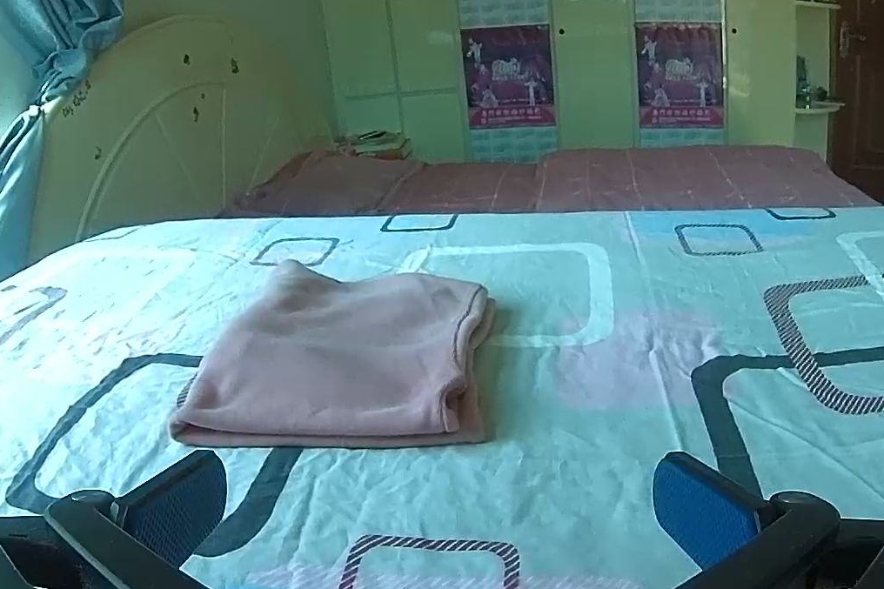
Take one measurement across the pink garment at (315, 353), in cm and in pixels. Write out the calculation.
True size ≈ 23.7 cm
Edges: (207, 353), (473, 355)
Size in pixels = √((473 − 207)² + (355 − 353)²) = 266 px
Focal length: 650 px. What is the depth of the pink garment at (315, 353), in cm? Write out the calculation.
Depth = focal length × true size / size in pixels = 650 × 23.7 / 266 = 57.9 cm
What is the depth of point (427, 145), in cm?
293.6
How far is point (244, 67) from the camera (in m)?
2.023
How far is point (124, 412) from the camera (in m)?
0.547
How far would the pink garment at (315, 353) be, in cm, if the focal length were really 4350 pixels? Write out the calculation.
Depth = focal length × true size / size in pixels = 4350 × 23.7 / 266 = 387.6 cm
